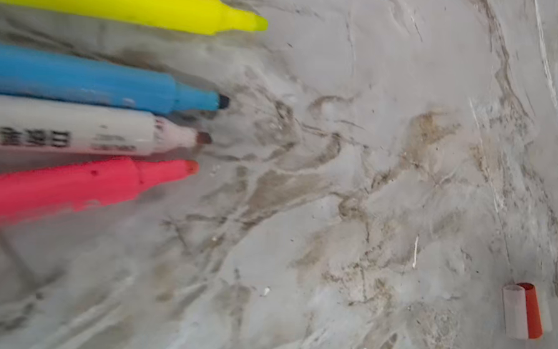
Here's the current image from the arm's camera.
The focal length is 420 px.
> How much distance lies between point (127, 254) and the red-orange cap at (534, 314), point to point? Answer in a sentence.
The distance separating point (127, 254) and the red-orange cap at (534, 314) is roughly 30.9 centimetres.
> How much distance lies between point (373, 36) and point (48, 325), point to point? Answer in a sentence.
The distance separating point (373, 36) and point (48, 325) is roughly 20.3 centimetres.
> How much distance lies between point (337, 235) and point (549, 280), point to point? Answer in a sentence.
The distance separating point (337, 235) and point (549, 280) is roughly 26.4 centimetres.
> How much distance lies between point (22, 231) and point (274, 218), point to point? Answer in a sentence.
The distance separating point (22, 231) and point (274, 218) is roughly 10.0 centimetres.
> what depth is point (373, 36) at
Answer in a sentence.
The distance between the lens and point (373, 36) is 24.2 centimetres.
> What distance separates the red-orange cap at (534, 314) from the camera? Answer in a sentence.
Seen from the camera, the red-orange cap at (534, 314) lies at a depth of 31.8 centimetres.
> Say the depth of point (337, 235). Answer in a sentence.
The distance between the lens and point (337, 235) is 22.3 centimetres.
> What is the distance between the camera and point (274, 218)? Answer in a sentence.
The estimated depth of point (274, 218) from the camera is 20.1 centimetres.
